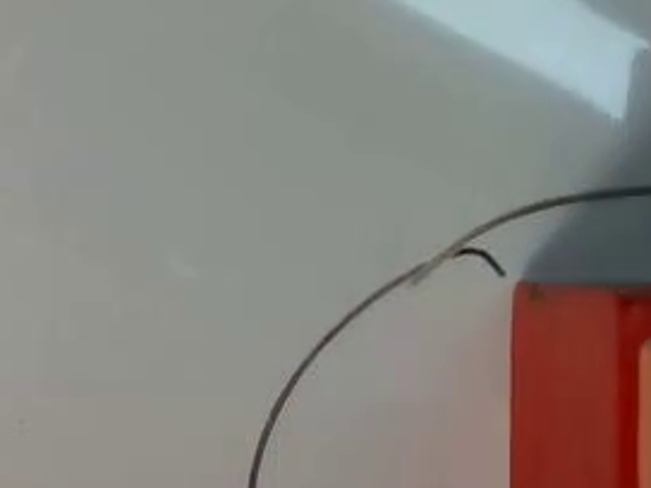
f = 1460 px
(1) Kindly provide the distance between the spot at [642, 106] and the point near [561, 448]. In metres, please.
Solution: 0.060
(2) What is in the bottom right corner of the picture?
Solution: It is part of a red, straight-edged object that looks like a box or block.
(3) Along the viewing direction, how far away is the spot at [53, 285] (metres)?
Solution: 0.209
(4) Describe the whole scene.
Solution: A thin, dark, curved wire-like strand runs across a pale grey surface, with a short dark piece sticking out near its middle. A red object with straight edges is partly visible at the lower right. There is a darker grey area above it and a bright patch at the top right.
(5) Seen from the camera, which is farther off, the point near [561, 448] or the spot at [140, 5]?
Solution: spot at [140, 5]
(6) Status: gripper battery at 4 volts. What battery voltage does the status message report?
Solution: 4 volts
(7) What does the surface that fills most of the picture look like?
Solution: It is a smooth, plain, pale grey surface.
